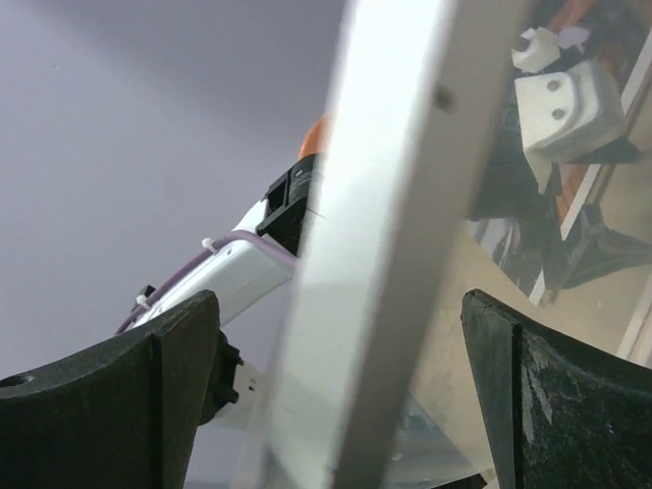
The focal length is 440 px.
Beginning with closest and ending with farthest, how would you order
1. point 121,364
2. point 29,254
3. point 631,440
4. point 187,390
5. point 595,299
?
point 631,440, point 121,364, point 187,390, point 595,299, point 29,254

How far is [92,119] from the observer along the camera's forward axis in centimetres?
79.3

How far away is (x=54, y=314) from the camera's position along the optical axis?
807mm

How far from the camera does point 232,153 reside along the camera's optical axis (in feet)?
2.71

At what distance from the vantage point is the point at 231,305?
0.38m

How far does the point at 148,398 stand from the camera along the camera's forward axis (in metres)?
0.10

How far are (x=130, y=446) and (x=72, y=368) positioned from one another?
0.02 m

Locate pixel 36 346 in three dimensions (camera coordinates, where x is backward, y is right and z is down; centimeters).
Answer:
(-80.6, -52.0, 18.4)

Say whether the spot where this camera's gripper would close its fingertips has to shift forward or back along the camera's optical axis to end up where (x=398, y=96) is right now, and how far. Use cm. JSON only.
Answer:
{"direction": "back", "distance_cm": 2.8}

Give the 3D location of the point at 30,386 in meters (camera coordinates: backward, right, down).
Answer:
(-0.070, -0.046, 0.022)

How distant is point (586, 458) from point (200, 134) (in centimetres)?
82.8

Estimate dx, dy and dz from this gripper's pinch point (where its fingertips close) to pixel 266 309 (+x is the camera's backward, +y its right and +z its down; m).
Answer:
(-0.703, -0.118, 0.106)

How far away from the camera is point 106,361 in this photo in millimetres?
86

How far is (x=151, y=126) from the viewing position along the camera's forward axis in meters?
0.81

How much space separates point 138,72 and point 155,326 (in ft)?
2.67

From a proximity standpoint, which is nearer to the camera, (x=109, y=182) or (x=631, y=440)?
(x=631, y=440)

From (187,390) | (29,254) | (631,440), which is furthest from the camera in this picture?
(29,254)

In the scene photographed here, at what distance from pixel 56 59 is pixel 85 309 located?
1.436ft

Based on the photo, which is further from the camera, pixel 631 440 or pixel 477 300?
pixel 477 300

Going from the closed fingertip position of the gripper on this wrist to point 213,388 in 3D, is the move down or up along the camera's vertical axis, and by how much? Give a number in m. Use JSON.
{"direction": "down", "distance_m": 0.127}

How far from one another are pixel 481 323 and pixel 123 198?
80.0 cm

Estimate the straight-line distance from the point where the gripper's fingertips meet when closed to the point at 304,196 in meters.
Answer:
0.18

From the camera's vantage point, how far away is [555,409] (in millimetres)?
81

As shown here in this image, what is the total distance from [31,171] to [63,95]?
144mm

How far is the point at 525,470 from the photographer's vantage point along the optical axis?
0.312ft

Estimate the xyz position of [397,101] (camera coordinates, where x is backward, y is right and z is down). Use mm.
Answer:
(-122, 20, -39)

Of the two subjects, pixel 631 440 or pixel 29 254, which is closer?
pixel 631 440
